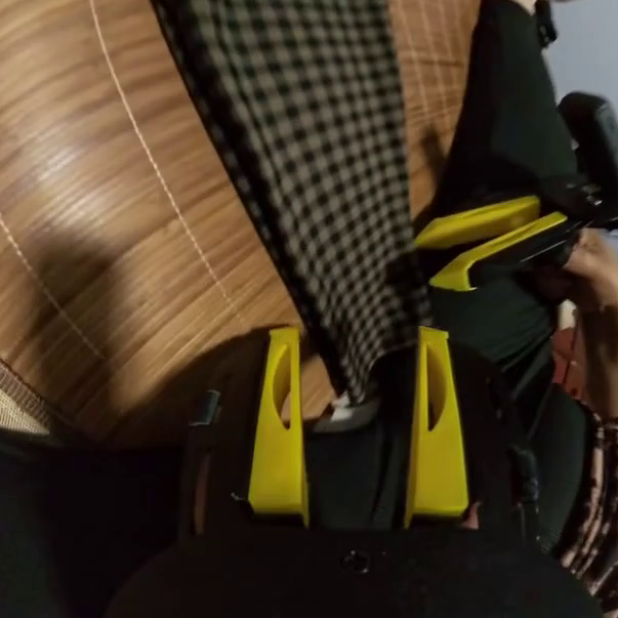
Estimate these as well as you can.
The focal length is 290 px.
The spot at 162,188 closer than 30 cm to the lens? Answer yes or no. yes
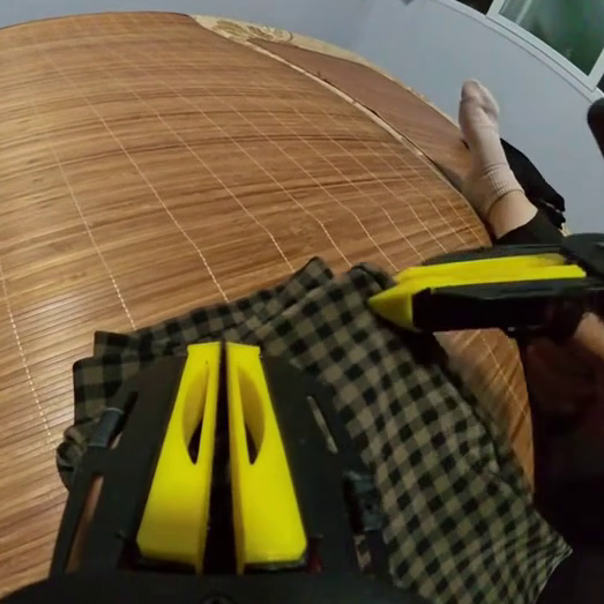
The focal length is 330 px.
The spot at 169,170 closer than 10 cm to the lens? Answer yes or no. no
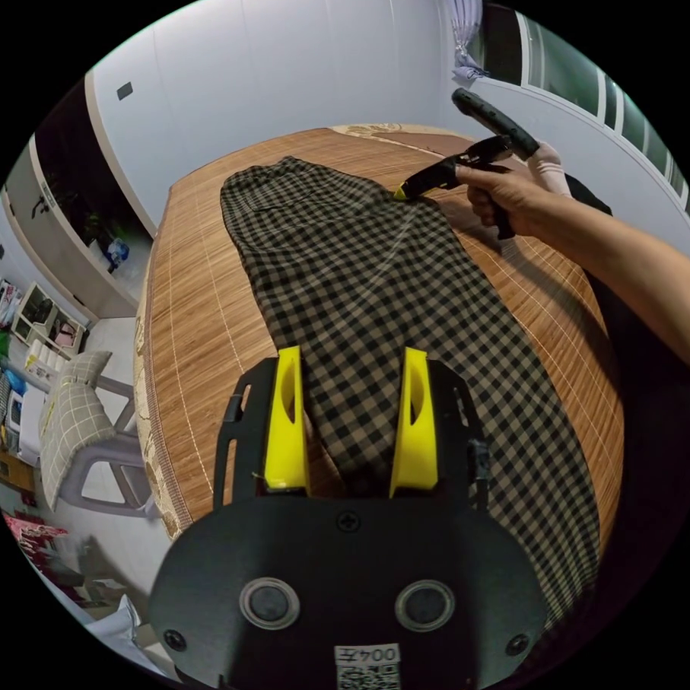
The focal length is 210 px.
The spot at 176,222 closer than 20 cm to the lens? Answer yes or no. no
